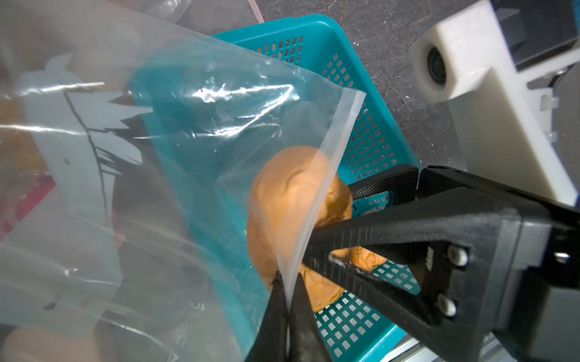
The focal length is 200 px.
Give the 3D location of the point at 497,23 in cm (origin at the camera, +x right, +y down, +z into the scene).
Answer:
(8.3, -5.6, 8.0)

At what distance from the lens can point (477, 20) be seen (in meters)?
0.081

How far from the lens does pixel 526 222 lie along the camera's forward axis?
0.205 ft

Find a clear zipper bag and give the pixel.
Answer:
[203, 125]

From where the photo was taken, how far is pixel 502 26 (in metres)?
0.080

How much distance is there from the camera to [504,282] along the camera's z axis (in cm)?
6.7

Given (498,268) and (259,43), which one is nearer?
(498,268)

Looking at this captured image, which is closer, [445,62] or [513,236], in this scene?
[513,236]

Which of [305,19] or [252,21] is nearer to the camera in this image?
[305,19]

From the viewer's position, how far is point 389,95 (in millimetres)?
411

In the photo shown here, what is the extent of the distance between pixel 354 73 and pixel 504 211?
261 mm

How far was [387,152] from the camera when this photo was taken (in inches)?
10.97

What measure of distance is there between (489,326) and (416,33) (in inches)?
23.07

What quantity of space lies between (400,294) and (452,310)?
0.67 inches

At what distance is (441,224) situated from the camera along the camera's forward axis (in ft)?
0.234

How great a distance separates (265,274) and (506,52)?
13.5 cm

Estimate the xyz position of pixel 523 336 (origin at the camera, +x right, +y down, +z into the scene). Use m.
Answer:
(0.084, 0.055, 0.073)

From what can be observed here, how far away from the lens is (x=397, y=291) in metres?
0.086
